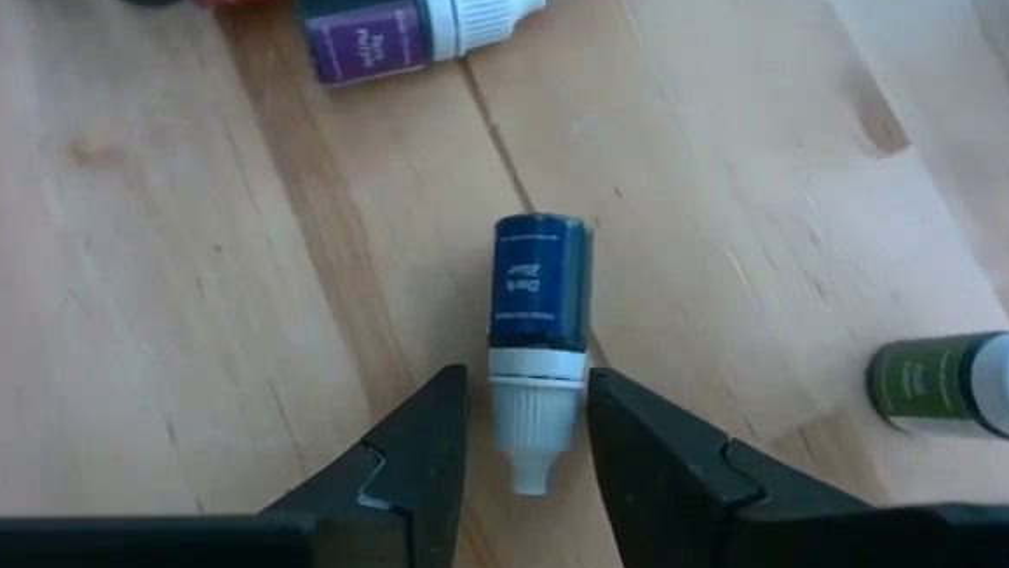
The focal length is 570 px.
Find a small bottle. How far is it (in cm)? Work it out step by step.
Location: (952, 385)
Edge pixels: (954, 337), (954, 434)
Span in pixels = 434 - 337 = 97 px
Physical span ≈ 1.7 cm
Depth = focal length · physical span / span in pixels = 570 · 1.7 / 97 = 10.0 cm
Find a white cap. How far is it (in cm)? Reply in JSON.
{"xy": [1006, 373], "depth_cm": 8.8}
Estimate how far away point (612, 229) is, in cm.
11.7
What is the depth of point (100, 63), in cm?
11.3
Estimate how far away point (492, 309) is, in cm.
9.9
